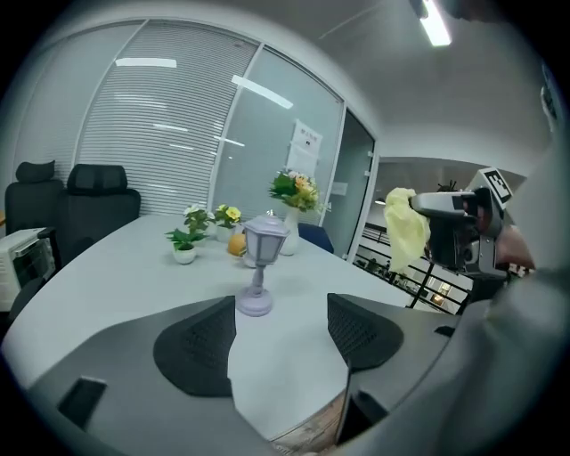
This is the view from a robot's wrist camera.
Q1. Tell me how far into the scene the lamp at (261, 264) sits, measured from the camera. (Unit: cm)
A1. That's 22.1 centimetres.

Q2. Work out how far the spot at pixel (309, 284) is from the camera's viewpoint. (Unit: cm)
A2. About 37.4 centimetres.

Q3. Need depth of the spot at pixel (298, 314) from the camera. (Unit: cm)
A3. The camera is 24.9 centimetres from the spot at pixel (298, 314).

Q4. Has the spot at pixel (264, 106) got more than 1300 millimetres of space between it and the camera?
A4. nope

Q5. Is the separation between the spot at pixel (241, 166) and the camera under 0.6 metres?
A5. nope

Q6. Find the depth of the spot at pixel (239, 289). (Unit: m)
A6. It's about 0.286 metres away.

